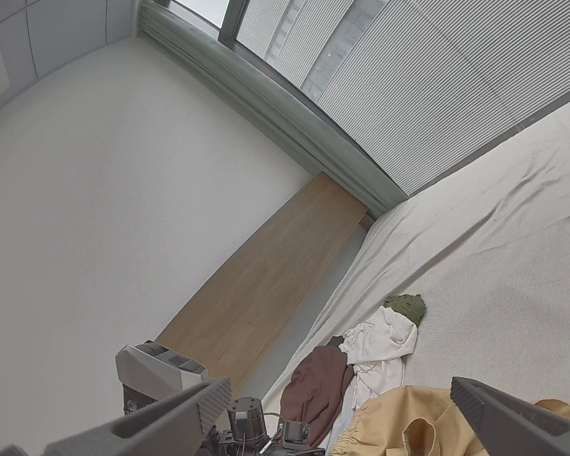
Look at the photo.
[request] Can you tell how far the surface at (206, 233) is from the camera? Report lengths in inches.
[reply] 46.0
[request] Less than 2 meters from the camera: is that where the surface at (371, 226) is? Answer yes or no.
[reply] Yes
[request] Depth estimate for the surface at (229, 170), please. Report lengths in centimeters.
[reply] 137.4
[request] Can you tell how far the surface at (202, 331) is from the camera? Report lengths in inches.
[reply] 36.1
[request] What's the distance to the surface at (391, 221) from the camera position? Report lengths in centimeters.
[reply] 117.6
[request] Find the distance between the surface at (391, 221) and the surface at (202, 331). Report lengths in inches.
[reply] 41.1
